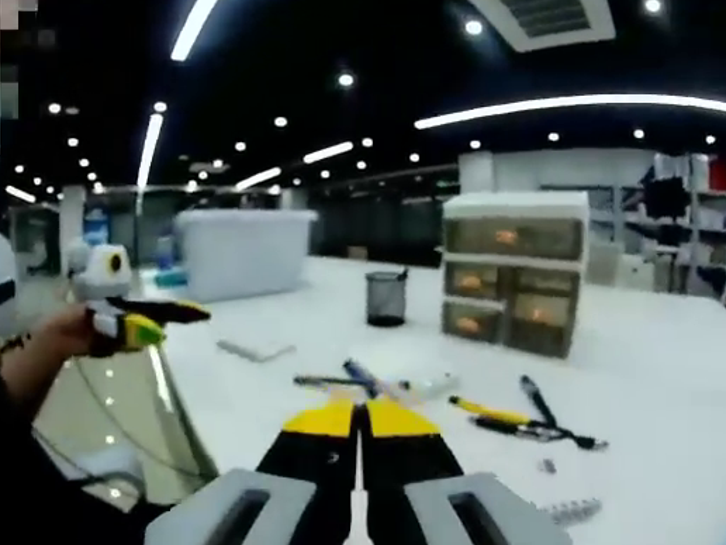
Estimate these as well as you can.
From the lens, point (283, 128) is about 174.7 in away.
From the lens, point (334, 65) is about 107.1 in away.
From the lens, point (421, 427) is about 3.6 in away.
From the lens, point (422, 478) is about 2.6 in away.
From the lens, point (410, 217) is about 219.4 in away.
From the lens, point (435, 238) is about 213.9 in away.
